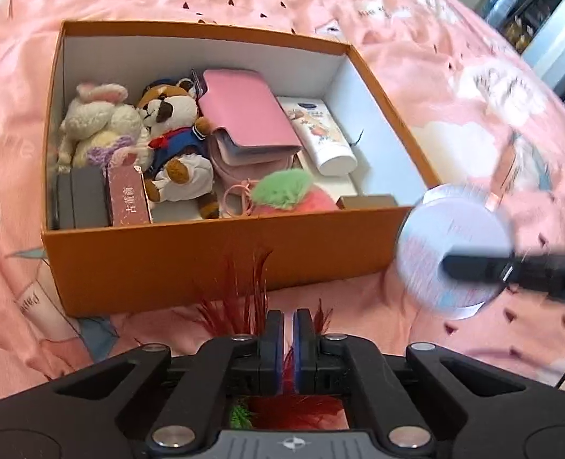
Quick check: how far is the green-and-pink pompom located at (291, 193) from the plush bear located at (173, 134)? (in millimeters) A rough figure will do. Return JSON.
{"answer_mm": 118}
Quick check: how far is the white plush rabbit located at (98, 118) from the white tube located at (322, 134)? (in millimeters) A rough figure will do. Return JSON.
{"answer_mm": 216}
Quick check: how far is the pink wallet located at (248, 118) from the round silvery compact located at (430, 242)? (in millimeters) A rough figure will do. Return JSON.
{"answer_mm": 212}
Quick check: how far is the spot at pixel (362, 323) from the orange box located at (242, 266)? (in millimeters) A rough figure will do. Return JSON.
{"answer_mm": 138}
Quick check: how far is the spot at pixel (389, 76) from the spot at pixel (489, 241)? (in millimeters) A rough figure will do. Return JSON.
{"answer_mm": 395}
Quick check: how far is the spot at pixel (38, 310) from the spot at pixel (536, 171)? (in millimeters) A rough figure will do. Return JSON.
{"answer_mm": 539}
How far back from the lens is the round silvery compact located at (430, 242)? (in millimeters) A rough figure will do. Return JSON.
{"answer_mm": 214}
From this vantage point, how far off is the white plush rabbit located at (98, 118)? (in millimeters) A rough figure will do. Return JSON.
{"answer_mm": 279}
